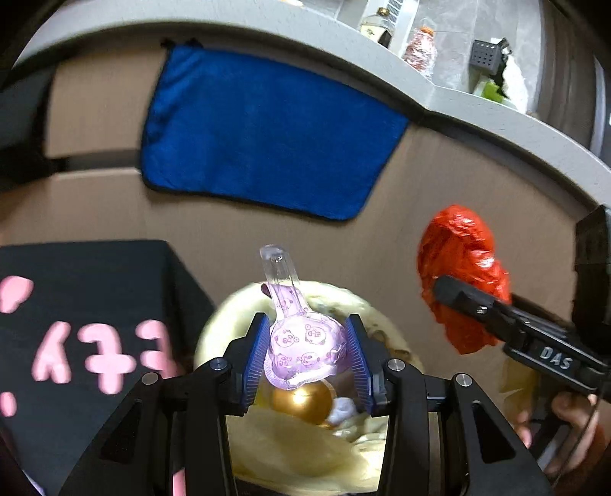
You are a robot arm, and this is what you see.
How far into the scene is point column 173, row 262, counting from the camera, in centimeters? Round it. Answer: 30 cm
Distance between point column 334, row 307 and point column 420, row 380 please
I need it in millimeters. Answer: 235 mm
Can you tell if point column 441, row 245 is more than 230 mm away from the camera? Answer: no
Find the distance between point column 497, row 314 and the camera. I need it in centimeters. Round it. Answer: 10 cm
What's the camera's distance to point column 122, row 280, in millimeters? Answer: 208 mm
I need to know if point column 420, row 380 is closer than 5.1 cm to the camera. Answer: no
